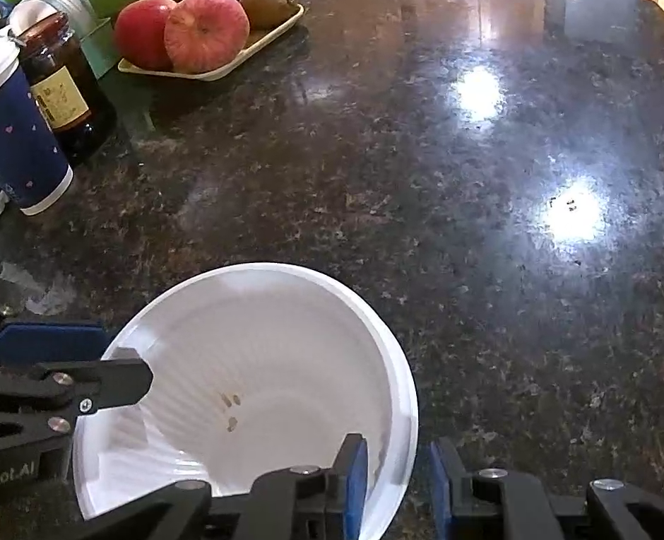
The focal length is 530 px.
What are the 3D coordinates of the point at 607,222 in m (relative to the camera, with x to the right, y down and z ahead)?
(0.154, -0.030, 0.268)

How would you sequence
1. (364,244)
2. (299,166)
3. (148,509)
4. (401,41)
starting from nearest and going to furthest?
(148,509) → (364,244) → (299,166) → (401,41)

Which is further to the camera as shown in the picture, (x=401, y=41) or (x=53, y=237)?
(x=401, y=41)

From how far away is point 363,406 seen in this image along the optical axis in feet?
0.579

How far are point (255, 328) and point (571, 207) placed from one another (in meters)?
0.195

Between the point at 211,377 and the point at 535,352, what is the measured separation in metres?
0.145

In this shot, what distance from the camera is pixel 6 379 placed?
135 millimetres

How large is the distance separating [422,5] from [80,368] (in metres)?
0.479

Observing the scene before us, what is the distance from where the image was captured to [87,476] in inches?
6.57

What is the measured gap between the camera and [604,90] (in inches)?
13.66

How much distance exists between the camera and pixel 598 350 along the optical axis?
0.222 meters

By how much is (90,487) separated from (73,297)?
19.9 cm

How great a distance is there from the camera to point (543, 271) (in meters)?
0.258

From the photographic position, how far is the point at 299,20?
0.524m

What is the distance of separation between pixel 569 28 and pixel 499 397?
1.220ft

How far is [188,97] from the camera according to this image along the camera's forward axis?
46.5 centimetres

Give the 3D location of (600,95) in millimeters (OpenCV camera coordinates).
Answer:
(195, -137, 344)

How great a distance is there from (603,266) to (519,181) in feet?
0.259

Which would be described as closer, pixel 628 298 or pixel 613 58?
pixel 628 298

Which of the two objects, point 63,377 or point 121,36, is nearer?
point 63,377

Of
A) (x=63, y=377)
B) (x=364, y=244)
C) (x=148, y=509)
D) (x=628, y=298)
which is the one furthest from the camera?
(x=364, y=244)

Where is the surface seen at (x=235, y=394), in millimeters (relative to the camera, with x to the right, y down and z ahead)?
(-39, 48, 203)

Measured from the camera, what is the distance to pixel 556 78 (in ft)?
1.201
